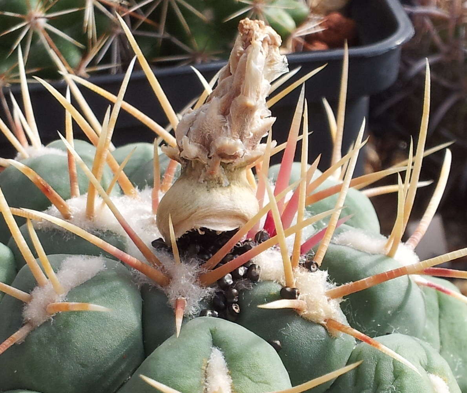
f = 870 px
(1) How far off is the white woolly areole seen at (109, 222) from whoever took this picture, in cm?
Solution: 11.3 centimeters
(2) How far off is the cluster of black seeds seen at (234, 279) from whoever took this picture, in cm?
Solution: 10.6 centimeters
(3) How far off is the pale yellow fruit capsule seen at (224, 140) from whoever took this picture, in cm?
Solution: 9.9 centimeters
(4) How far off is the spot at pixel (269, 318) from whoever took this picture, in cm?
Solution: 10.2 centimeters
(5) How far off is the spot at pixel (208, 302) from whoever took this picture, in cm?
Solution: 10.5 centimeters
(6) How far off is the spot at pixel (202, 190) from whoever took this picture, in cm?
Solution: 10.4 centimeters
